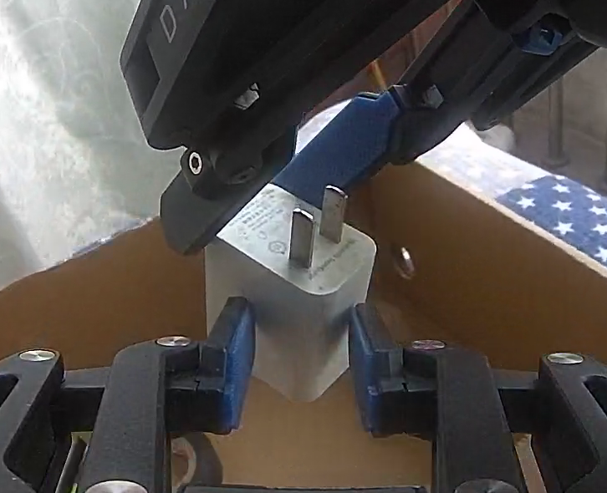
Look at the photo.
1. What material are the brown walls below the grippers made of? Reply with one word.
Cardboard
2. Which is nearer to the camera, would you say: point 106,393 or the open cardboard box at 535,276?
point 106,393
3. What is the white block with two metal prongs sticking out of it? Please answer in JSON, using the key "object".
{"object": "charger plug"}
4. From this vantage point, how far off is the white charger plug at 291,311?
roughly 13.7 cm
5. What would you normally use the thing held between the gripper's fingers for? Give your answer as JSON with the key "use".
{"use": "charging electronic devices from a wall socket"}
